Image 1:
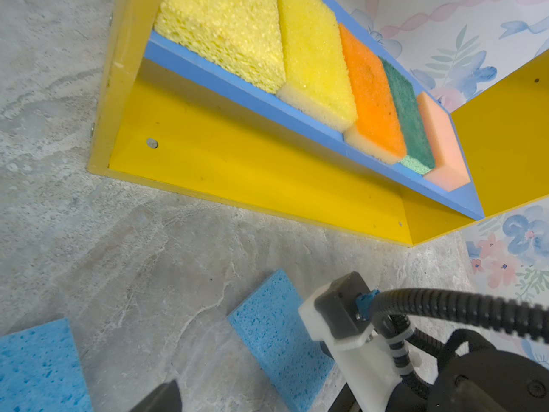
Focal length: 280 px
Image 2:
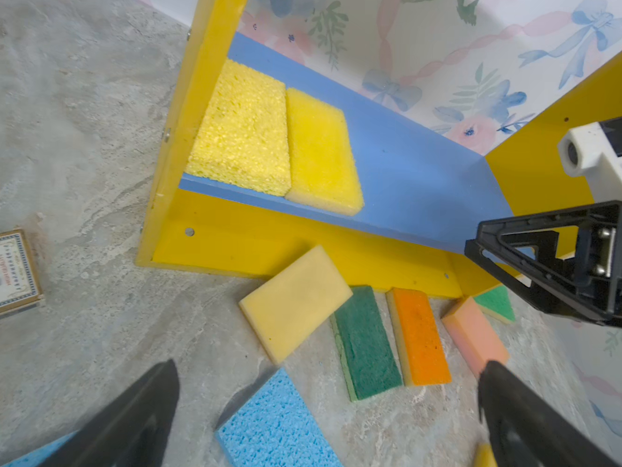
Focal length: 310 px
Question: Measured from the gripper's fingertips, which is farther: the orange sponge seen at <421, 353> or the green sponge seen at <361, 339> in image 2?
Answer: The orange sponge

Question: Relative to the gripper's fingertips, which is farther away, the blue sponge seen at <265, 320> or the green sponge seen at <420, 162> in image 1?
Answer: The green sponge

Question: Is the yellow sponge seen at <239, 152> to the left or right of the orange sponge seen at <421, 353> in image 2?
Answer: Left

